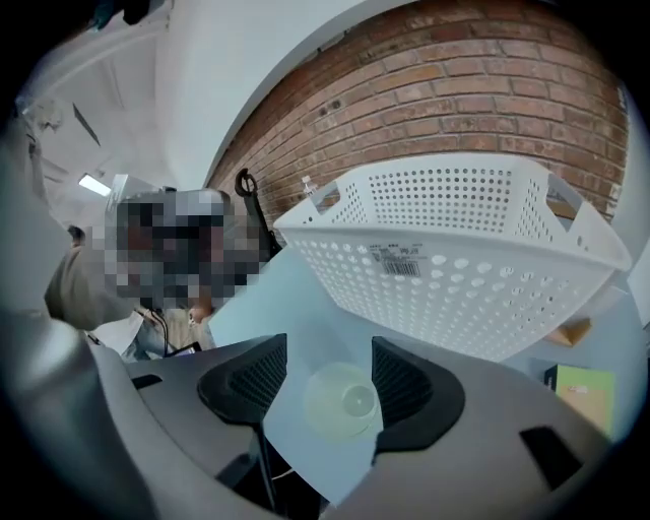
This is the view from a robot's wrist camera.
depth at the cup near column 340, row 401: 19.1 centimeters
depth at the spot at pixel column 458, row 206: 23.3 centimeters
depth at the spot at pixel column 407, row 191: 28.5 centimeters
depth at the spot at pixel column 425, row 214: 29.3 centimeters
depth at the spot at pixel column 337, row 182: 29.3 centimeters
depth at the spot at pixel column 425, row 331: 18.3 centimeters
